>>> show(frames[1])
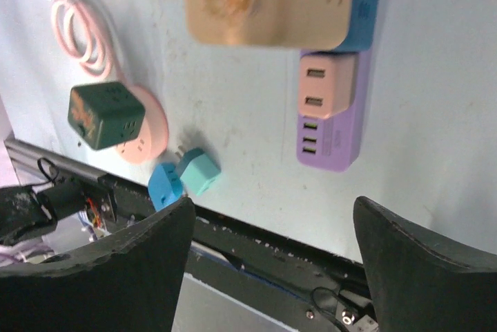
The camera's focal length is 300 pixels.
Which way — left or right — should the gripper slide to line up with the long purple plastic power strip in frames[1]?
right
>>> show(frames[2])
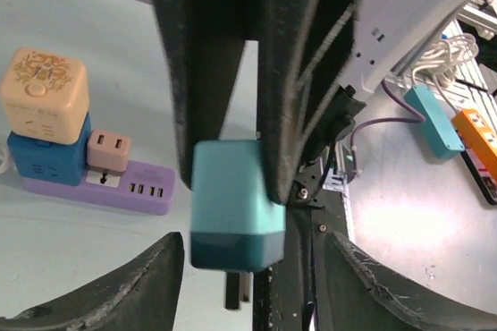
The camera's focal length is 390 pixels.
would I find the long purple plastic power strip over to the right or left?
left
